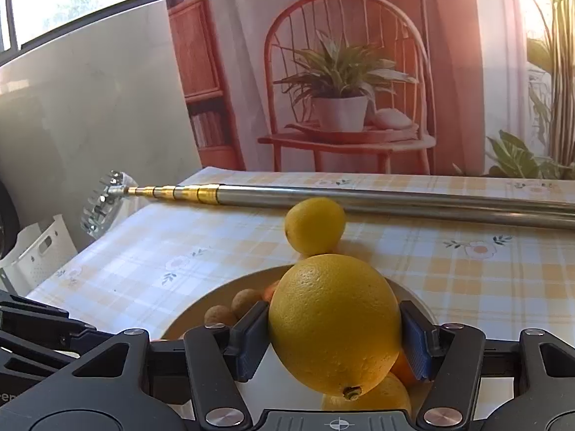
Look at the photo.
The real-world width of the big yellow fruit at <333, 312> is close to 47 millimetres.
The z-distance from the camera to the big yellow fruit at <333, 312> is 113 millimetres.
The large yellow lemon at <389, 395> has a depth from the camera of 142 millimetres.
